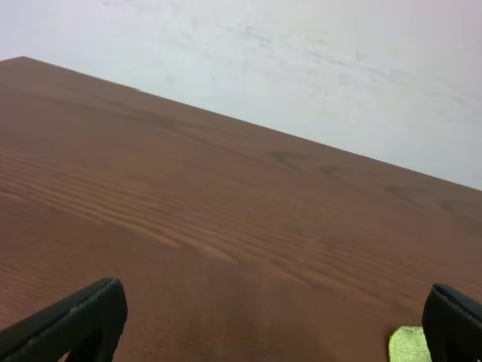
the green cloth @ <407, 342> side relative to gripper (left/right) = right
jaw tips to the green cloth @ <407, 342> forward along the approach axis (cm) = 12.9
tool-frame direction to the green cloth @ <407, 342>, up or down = down
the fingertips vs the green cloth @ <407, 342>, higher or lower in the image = higher
